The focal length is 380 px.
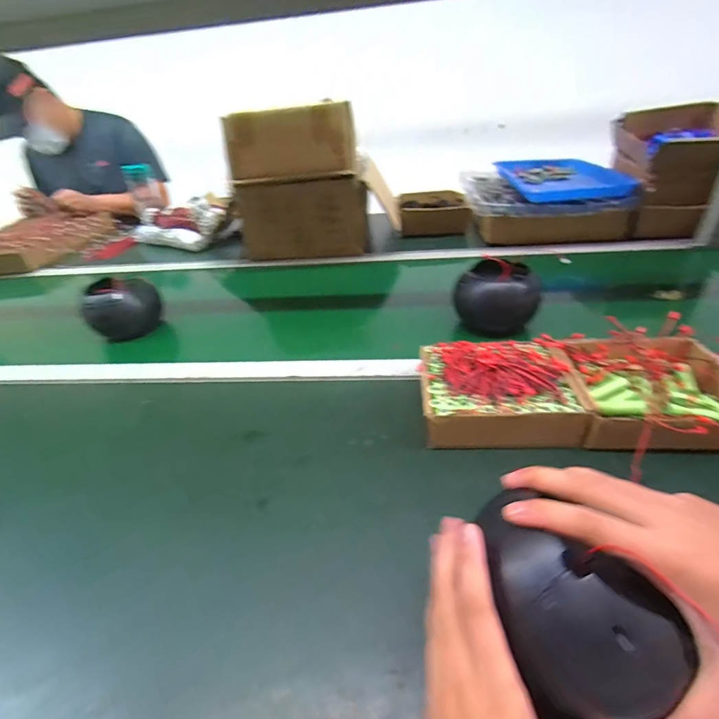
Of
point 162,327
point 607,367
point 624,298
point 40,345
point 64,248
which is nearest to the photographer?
point 607,367

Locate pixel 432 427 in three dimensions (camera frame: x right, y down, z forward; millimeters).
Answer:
(79, 73, 412)

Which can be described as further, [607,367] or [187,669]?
[607,367]

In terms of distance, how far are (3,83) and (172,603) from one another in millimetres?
1689

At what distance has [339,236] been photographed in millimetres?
902

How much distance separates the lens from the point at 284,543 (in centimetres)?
37.3

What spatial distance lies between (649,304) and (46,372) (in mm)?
1204

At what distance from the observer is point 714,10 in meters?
0.775

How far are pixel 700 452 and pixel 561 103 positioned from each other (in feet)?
4.802

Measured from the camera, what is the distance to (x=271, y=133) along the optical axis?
79.9 cm

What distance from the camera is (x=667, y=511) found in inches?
8.63

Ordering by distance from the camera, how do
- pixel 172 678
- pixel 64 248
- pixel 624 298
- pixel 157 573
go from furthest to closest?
pixel 64 248 > pixel 624 298 > pixel 157 573 > pixel 172 678

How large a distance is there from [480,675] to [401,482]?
0.725 feet

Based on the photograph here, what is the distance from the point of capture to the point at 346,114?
807mm

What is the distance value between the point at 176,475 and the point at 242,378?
0.548ft

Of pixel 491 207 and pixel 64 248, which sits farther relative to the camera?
pixel 64 248

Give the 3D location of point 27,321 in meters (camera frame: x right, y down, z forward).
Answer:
(-1.046, -0.120, 1.205)

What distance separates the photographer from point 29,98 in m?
1.249

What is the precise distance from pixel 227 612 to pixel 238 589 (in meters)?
0.019

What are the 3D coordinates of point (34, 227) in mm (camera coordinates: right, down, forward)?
(-1014, -413, 1196)

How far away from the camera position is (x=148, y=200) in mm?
1260

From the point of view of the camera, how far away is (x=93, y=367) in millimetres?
621

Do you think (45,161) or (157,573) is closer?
(157,573)
